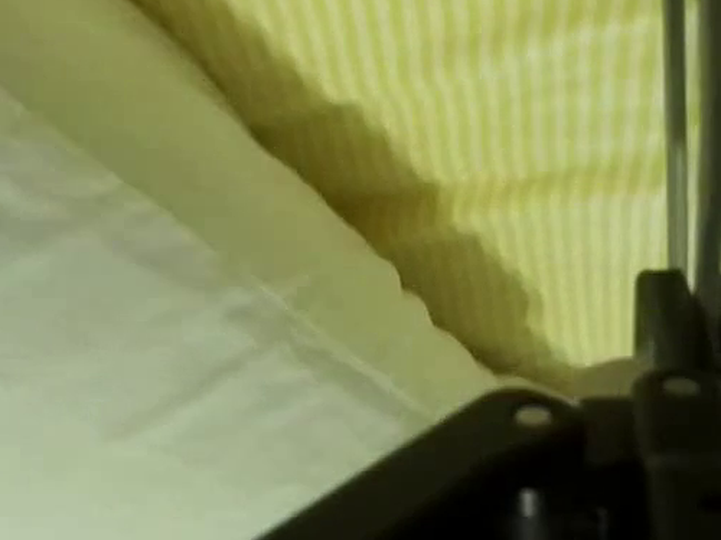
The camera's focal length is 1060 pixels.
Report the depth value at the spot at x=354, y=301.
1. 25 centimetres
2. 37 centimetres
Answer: 2.
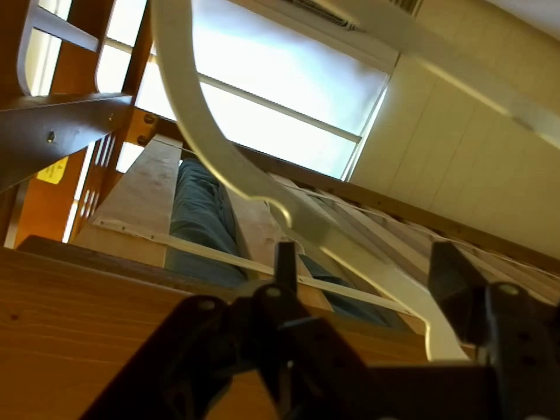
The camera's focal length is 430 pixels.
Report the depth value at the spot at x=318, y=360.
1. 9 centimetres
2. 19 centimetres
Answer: 1.
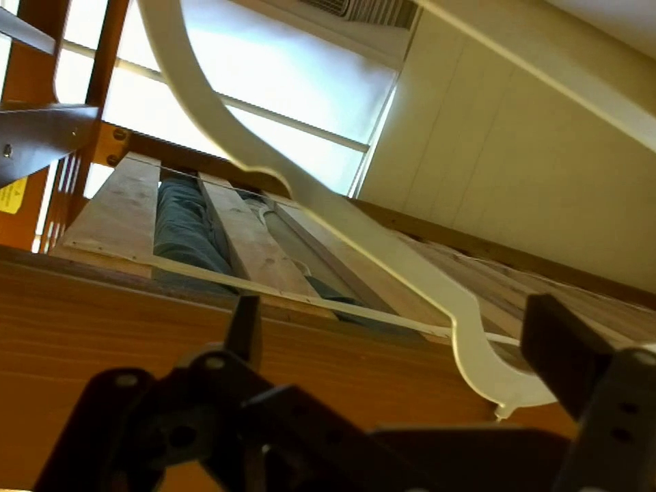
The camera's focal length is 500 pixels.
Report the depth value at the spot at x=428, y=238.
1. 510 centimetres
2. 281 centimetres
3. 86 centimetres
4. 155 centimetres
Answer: 4.
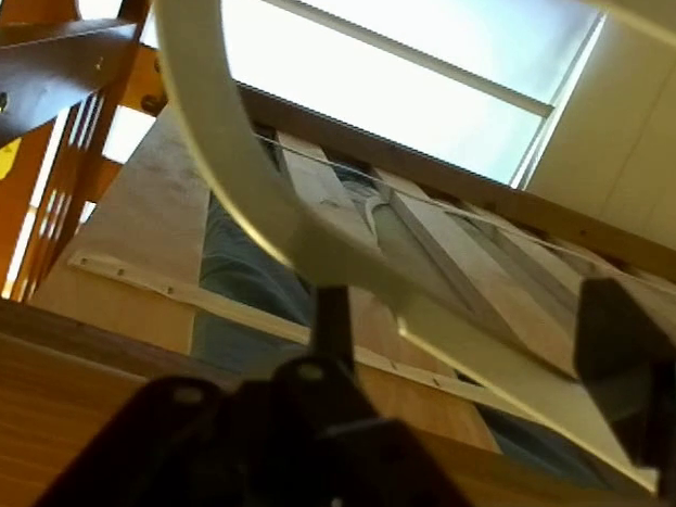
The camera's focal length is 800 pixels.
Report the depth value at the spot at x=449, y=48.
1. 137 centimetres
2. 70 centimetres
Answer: 1.
